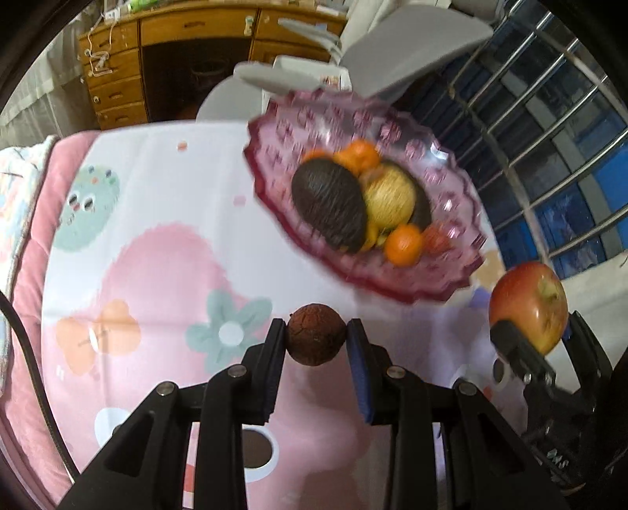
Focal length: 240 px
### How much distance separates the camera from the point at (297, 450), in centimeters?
16.4 centimeters

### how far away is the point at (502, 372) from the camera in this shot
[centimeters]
25.6 centimeters

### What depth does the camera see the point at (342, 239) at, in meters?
0.171 meters

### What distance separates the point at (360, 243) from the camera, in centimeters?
17.8 centimeters

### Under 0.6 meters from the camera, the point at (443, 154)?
Yes

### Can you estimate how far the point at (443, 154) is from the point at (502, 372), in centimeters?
33.2 centimeters

